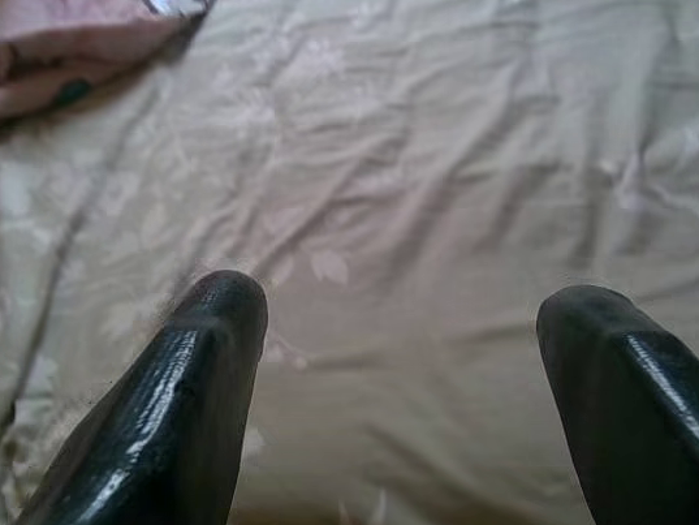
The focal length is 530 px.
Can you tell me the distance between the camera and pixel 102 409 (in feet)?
0.206

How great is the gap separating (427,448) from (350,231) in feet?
0.638

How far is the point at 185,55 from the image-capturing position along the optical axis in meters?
0.687

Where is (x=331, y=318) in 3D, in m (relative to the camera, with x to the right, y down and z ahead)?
(-0.014, 0.043, 0.400)

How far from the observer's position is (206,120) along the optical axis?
0.592m

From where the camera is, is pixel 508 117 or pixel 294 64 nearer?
pixel 508 117

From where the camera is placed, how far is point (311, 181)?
1.629ft

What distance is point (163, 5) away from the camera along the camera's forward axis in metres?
0.726

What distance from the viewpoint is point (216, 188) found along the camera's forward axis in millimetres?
519

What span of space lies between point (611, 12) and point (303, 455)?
21.72 inches

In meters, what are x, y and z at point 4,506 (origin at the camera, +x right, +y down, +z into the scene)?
(-0.250, 0.176, 0.376)

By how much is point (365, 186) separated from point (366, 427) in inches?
8.74

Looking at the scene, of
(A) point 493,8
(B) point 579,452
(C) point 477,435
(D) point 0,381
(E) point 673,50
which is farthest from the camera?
(A) point 493,8

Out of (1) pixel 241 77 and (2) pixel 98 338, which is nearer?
(2) pixel 98 338

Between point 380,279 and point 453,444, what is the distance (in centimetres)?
14.0

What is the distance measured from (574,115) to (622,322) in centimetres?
45.3

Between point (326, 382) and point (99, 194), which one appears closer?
point (326, 382)

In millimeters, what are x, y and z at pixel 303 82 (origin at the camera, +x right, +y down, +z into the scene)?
(-52, -204, 600)

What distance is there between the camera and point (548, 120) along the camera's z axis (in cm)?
47.6

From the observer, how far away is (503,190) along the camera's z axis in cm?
43.5

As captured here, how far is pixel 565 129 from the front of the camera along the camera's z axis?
46.4 centimetres

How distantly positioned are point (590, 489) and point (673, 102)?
0.482m

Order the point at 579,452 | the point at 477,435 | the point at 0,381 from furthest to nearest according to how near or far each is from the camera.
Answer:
the point at 0,381
the point at 477,435
the point at 579,452
